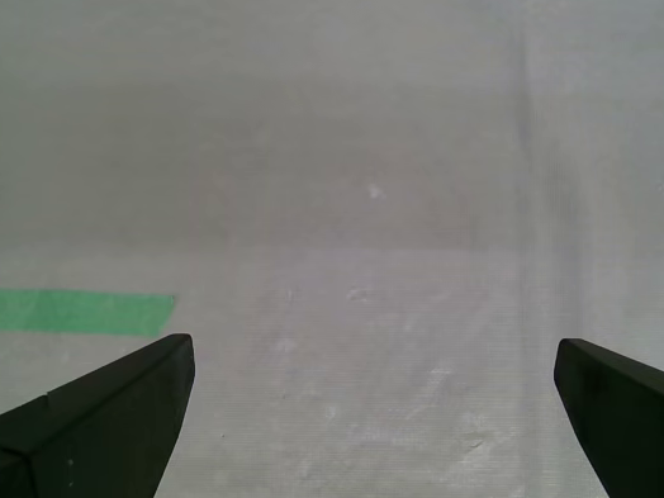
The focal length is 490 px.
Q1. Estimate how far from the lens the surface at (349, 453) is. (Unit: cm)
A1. 21.0 cm

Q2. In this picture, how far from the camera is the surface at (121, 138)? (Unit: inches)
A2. 9.2 in

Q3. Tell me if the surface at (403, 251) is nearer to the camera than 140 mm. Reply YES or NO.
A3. NO

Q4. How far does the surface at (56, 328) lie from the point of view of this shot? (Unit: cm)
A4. 21.8 cm

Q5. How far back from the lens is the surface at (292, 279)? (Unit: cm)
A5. 22.3 cm

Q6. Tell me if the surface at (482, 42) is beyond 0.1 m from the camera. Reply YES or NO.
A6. YES

